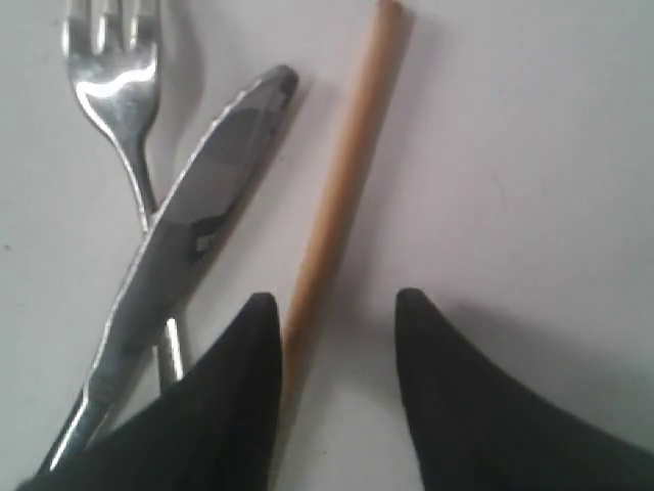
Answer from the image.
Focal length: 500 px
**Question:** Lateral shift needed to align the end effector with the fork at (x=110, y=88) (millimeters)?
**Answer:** Left 57 millimeters.

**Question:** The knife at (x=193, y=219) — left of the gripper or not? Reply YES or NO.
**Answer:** YES.

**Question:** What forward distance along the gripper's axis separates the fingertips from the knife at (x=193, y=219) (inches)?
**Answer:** Around 1.0 inches.

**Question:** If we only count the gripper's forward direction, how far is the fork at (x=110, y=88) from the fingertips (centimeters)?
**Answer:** Around 4.1 centimeters.

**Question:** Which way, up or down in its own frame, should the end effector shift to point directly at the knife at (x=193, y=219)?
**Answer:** Up.

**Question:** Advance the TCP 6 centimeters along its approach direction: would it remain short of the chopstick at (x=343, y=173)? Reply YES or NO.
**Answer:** NO.

